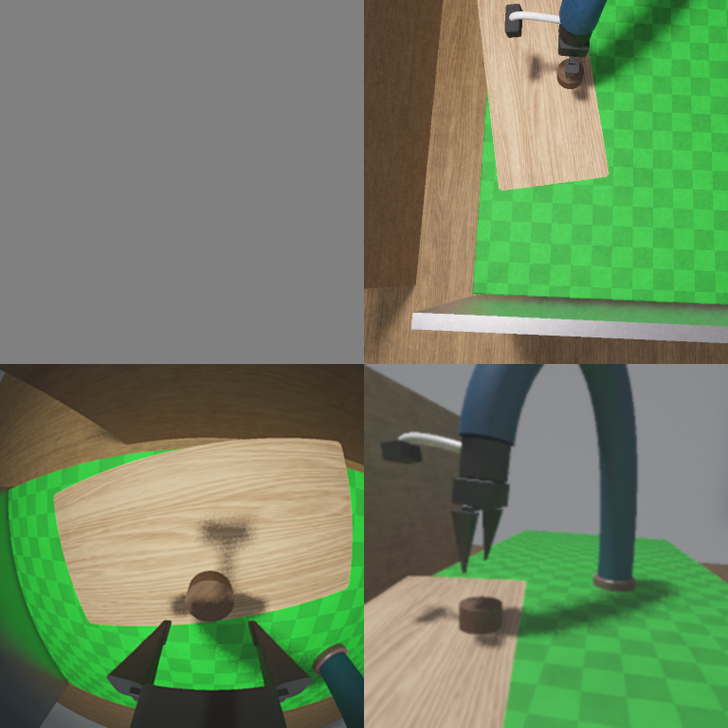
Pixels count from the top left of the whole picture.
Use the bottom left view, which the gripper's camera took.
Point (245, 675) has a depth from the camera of 268 mm.
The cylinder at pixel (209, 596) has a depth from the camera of 203 mm.
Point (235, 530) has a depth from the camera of 213 mm.
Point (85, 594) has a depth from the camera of 280 mm.
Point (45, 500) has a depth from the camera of 258 mm.
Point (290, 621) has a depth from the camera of 228 mm.
